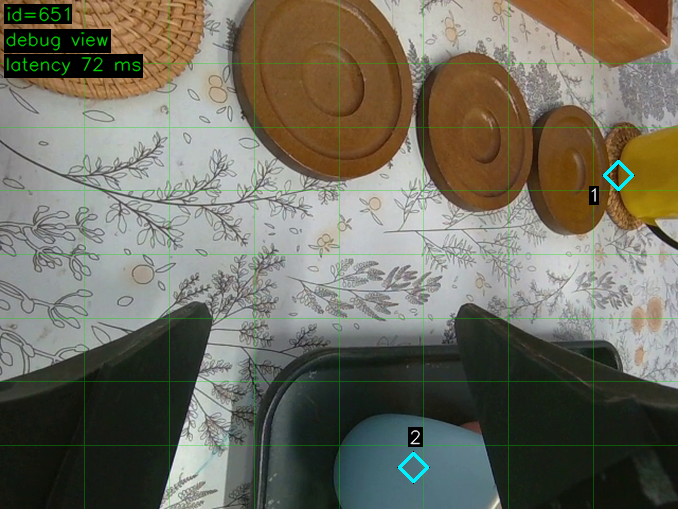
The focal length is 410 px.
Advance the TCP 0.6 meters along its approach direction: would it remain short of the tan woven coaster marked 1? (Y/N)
N
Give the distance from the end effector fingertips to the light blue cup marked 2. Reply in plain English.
0.089 meters from the fingertips.
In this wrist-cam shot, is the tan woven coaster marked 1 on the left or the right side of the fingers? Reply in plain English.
My answer: right.
